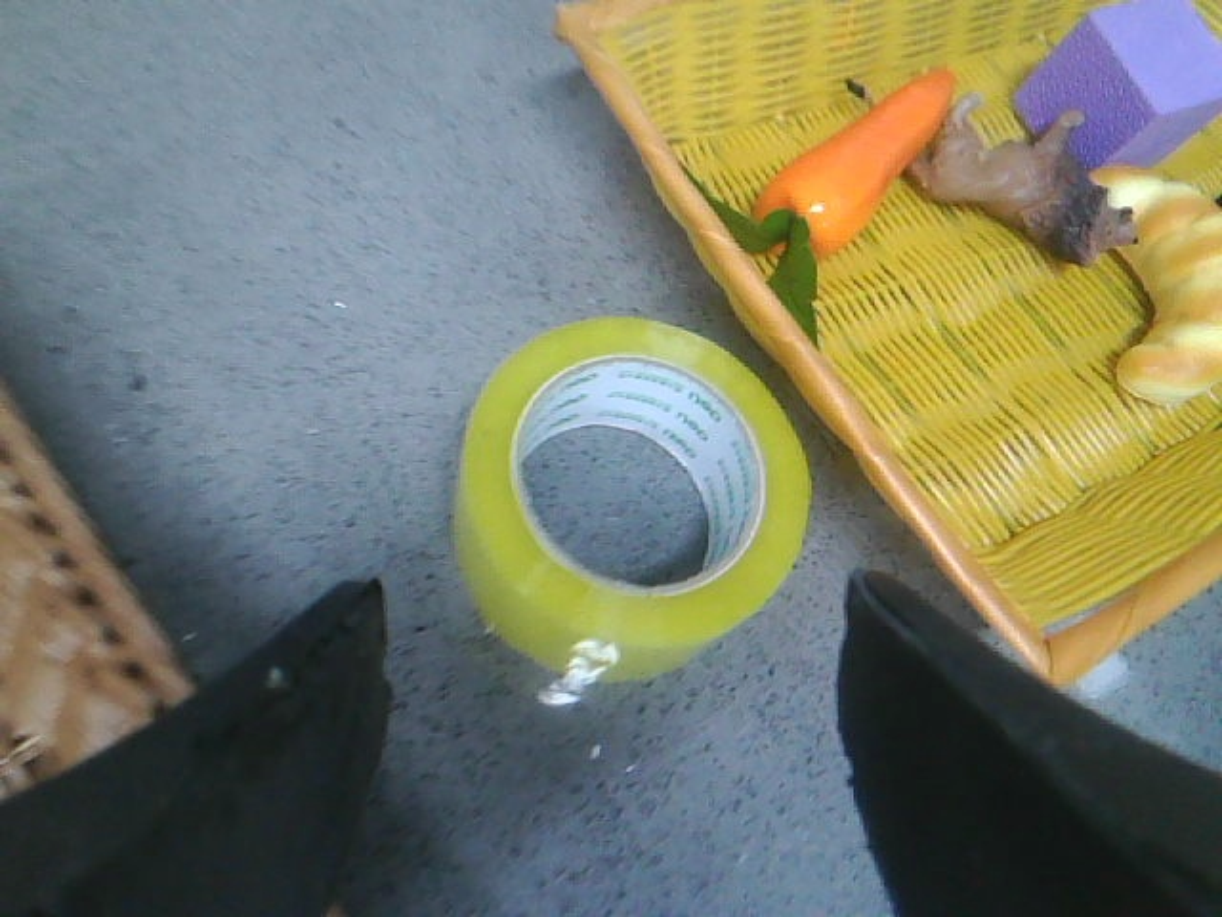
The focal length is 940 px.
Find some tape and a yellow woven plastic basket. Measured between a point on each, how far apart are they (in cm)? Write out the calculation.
Tape: at (642, 377), depth ≈ 32.7 cm
Yellow woven plastic basket: at (1058, 495), depth ≈ 37.6 cm
Difference across the image ≈ 17.2 cm
Depth difference = 37.6 − 32.7 = 4.9 cm
Distance = √(difference across the image² + depth difference²) = √(17.2² + 4.9²) = 17.9 cm
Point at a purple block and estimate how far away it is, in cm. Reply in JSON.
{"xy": [1138, 65], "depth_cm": 42.3}
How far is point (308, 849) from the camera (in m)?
0.087
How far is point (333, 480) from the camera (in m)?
0.321
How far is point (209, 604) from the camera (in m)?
0.293
